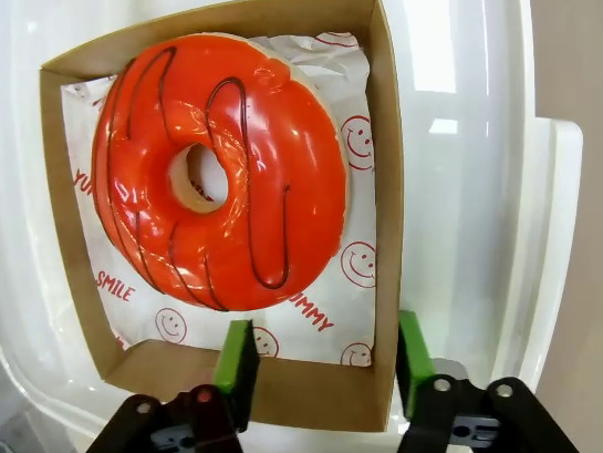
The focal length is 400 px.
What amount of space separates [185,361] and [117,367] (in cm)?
3.5

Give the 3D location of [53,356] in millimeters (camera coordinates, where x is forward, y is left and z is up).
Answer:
(225, 168, -87)

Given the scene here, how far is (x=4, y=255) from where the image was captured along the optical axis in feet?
0.68

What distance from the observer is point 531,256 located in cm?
11.1

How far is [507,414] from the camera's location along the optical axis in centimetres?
8.5

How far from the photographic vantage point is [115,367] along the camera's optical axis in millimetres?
170

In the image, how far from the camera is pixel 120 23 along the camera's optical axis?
0.14 meters

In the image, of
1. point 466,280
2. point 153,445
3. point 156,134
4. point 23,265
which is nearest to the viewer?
point 153,445

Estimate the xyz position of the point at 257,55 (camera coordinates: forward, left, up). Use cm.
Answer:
(10.4, 1.2, 4.8)

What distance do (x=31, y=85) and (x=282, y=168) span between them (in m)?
0.16

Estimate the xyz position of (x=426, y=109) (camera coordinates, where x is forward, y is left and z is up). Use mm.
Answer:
(125, -42, 39)

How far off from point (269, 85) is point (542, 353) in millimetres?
125

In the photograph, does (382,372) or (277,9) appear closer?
(277,9)

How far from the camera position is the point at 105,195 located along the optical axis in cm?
12.5

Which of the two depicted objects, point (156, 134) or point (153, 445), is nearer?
point (153, 445)

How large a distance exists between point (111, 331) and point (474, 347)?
6.44 inches

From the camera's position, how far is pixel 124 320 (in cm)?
17.8

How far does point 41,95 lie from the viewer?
0.428ft

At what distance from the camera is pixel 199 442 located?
8.5 centimetres

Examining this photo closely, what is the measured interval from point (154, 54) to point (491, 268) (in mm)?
136

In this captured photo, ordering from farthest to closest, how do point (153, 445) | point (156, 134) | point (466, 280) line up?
1. point (466, 280)
2. point (156, 134)
3. point (153, 445)

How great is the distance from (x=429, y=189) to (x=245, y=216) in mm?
64

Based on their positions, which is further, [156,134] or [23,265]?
[23,265]
